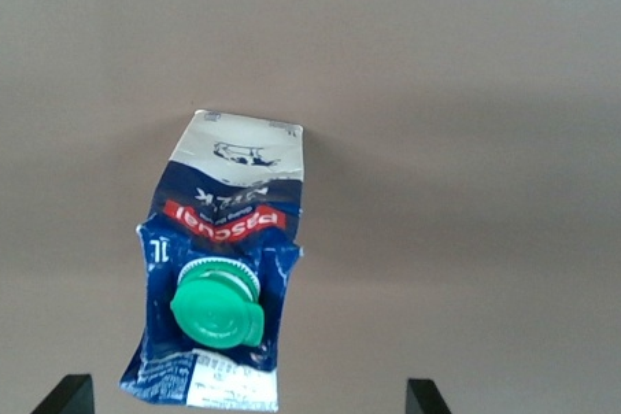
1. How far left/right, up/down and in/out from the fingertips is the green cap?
Shift 1.6 cm left, 1.8 cm up and 2.9 cm forward.
